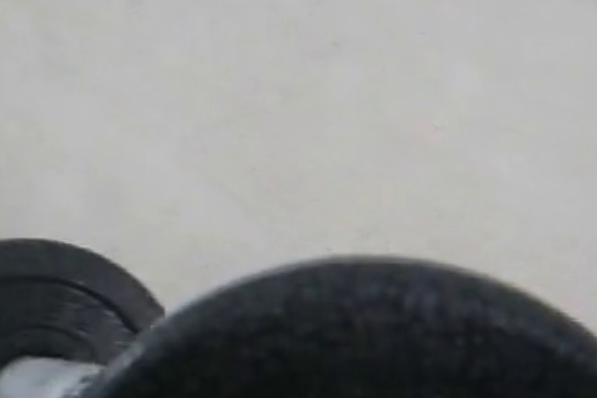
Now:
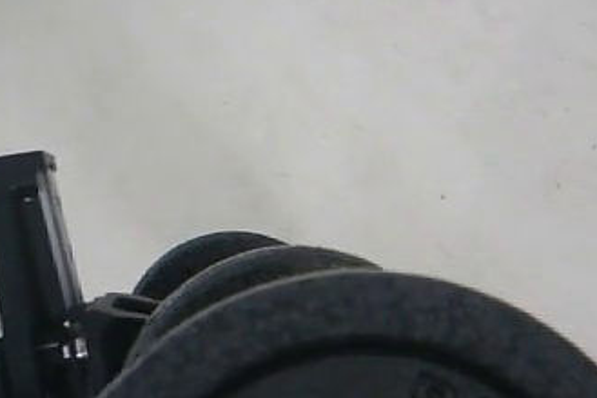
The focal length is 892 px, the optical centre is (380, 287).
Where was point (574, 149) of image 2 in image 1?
[282, 176]
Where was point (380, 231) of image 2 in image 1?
[121, 263]
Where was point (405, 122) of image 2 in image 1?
[139, 165]
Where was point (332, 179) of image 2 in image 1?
[75, 221]
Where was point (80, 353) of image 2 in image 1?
out of view
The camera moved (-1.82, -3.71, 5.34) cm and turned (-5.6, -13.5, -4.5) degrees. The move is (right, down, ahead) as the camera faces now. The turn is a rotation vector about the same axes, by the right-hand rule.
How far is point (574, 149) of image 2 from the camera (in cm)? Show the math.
Same point in image 1: (282, 176)
Lens distortion: small
Without the rotation = (282, 176) rotated by (5.6, 13.5, 4.5) degrees = (506, 86)
Shift in x = 506 - 574 = -68 px
Pixels from centre = 506 - 380 = 126 px
Depth = (focal length * move right - pixels from centre * move ahead) / shift = (892 * (-1.82) - 126 * 5.34) / (-68) = (-1623.44 - 672.84) / (-68) = -2296.28 / (-68) = 33.8 cm
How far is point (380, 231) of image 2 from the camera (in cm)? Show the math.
Same point in image 1: (121, 263)
Lens distortion: small
Without the rotation = (121, 263) rotated by (5.6, 13.5, 4.5) degrees = (343, 166)
Shift in y = 166 - 231 = -65 px
Pixels from centre = 166 - 287 = -121 px
Depth = (focal length * move down - pixels from centre * move ahead) / shift = (892 * (-3.71) - (-121) * 5.34) / (-65) = (-3309.32 - (-646.14)) / (-65) = -2663.18 / (-65) = 41.0 cm
